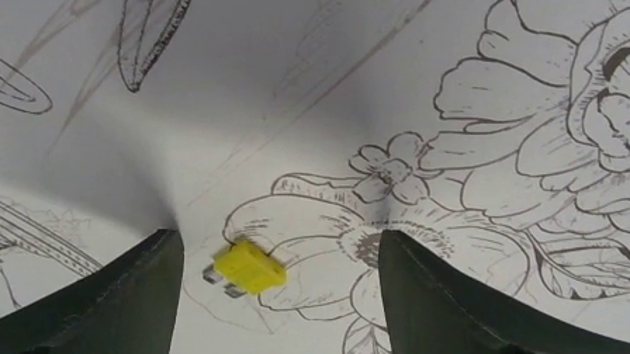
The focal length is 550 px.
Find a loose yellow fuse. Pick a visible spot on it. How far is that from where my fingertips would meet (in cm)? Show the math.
Where the fingertips would meet: pixel (260, 239), depth ≈ 15.0 cm
Loose yellow fuse: pixel (249, 267), depth ≈ 15.8 cm
Ahead = object depth - fingertip depth = 15.8 - 15.0 = 0.8 cm
Right of the fingertips ≈ -0.3 cm
Down from the fingertips ≈ 0.9 cm
Total distance = √(ahead² + right² + down²) = √(0.8² + (-0.3)² + 0.9²) = 1.2 cm
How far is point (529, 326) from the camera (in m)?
0.081
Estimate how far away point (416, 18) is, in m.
0.118
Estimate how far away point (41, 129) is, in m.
0.127
